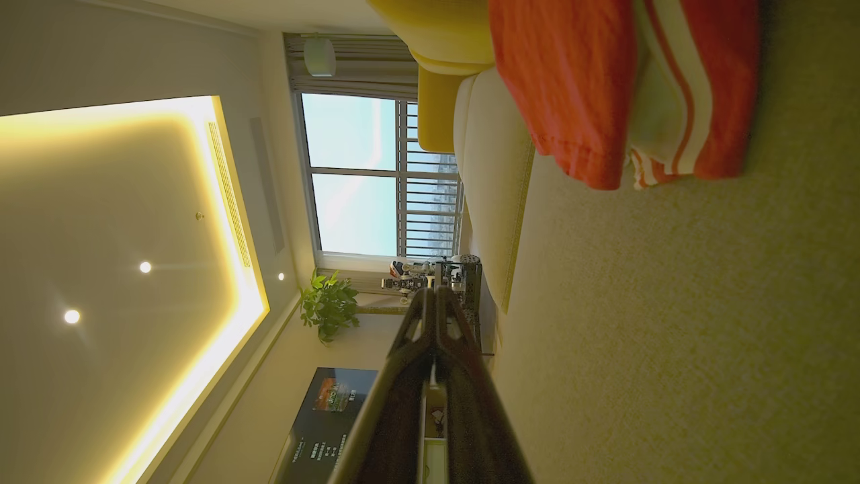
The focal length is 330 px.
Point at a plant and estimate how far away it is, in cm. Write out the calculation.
Position in the image: (330, 306)
Edges: (327, 279), (331, 340)
Apparent size = sqrt((331 - 327)^2 + (340 - 279)^2) = 61 px
Physical size ≈ 72.0 cm
Depth = focal length * physical size / apparent size = 330 * 72.0 / 61 = 389.5 cm
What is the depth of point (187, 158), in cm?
255.7
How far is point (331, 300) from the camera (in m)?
3.814
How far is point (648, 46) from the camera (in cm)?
13.7
